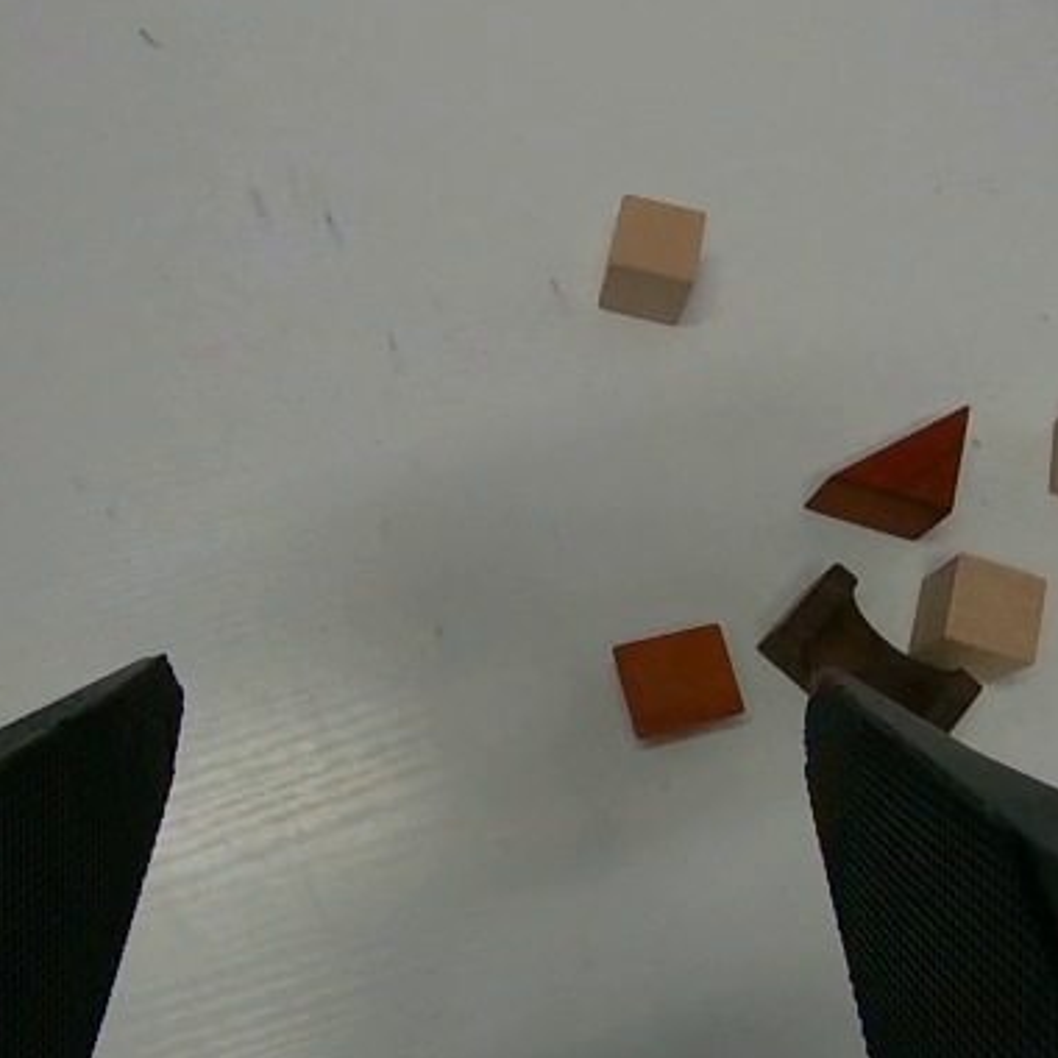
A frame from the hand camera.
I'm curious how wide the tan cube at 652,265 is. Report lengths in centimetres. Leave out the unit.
3.1
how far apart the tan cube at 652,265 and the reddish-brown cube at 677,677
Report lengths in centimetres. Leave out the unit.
14.1
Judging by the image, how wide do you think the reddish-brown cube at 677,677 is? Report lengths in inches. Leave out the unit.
1.4
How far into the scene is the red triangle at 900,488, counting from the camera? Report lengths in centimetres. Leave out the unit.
35.5
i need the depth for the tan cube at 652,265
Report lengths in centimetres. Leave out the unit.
37.3
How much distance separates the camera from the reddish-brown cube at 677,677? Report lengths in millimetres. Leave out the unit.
342
